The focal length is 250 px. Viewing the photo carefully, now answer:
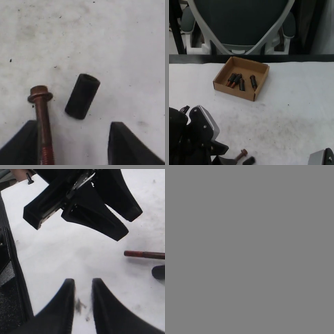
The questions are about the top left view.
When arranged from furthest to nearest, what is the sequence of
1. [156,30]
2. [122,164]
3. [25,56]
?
[156,30] → [25,56] → [122,164]

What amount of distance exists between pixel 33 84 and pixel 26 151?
127 mm

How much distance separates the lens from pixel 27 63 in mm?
222

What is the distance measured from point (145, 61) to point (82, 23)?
0.238ft

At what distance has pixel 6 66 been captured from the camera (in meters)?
0.217

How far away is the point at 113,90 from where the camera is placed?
221 millimetres

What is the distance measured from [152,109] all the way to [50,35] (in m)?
0.116

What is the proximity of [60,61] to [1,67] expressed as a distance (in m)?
0.053

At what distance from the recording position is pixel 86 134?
0.200 metres

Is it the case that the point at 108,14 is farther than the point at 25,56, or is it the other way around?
the point at 108,14

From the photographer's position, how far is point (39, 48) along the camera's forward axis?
23.1 cm

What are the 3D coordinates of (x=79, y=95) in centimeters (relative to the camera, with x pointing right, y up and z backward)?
(-0.2, -1.0, -19.6)

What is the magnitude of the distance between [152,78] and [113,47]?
4.6cm

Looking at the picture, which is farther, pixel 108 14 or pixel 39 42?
pixel 108 14

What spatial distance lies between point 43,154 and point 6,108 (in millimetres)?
51

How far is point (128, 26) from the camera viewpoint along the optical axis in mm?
256

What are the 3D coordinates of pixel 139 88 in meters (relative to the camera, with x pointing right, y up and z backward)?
(0.051, -0.006, -0.225)

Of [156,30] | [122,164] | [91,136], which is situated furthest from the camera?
[156,30]

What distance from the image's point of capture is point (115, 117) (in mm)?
210

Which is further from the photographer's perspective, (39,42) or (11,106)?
(39,42)

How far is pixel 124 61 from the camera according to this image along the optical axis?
0.237m

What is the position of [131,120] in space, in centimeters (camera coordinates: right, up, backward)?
(4.0, -3.2, -21.0)

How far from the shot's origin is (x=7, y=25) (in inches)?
9.35
